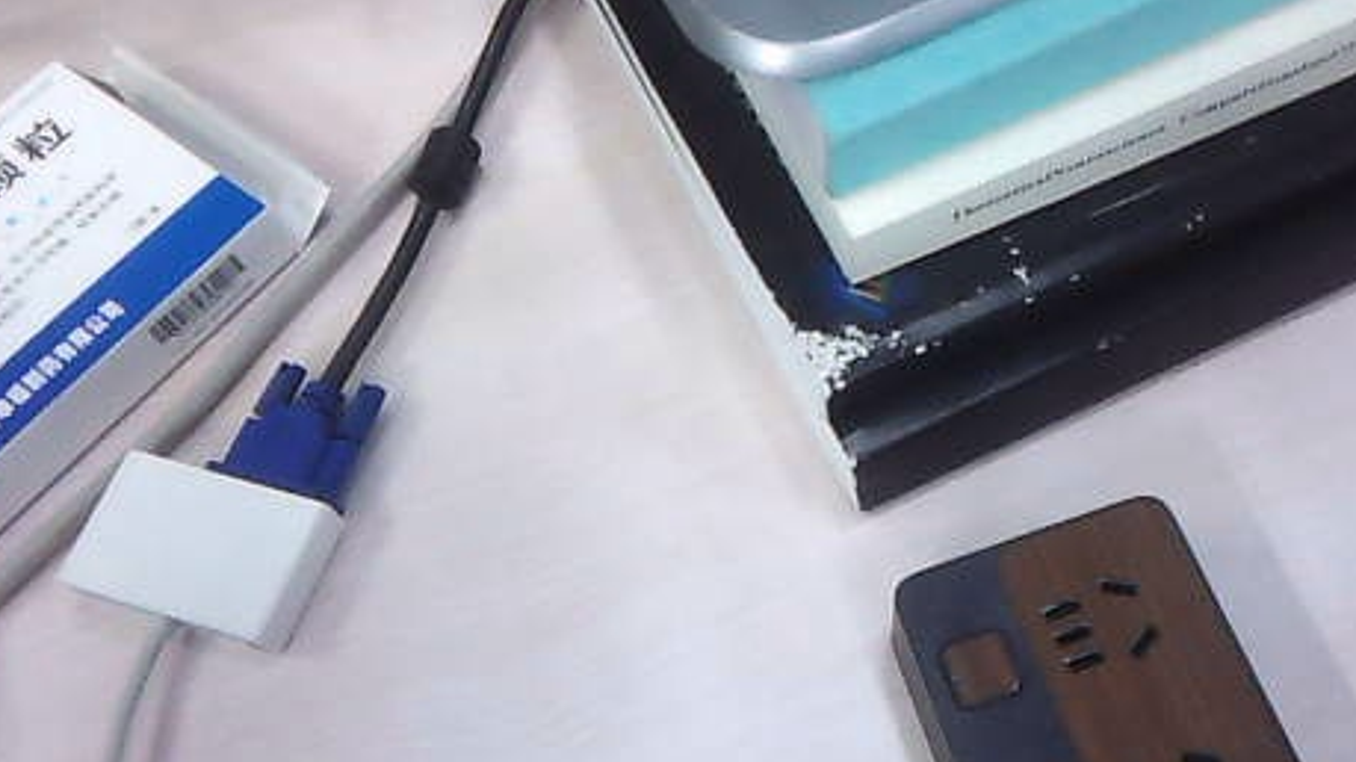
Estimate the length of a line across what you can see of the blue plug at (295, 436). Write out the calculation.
Real size ≈ 3.1 cm
Opposite edges: (278, 488), (314, 382)
Size in the image = √((314 - 278)² + (488 - 382)²) = 112 px
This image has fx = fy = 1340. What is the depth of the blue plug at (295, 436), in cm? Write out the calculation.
Distance = focal length × real size / size in the image = 1340 × 3.1 / 112 = 37.1 cm
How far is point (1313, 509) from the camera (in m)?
0.350
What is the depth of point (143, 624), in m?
0.353
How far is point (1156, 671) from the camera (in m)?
0.301
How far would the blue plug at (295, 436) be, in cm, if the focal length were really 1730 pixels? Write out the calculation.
Distance = focal length × real size / size in the image = 1730 × 3.1 / 112 = 47.9 cm
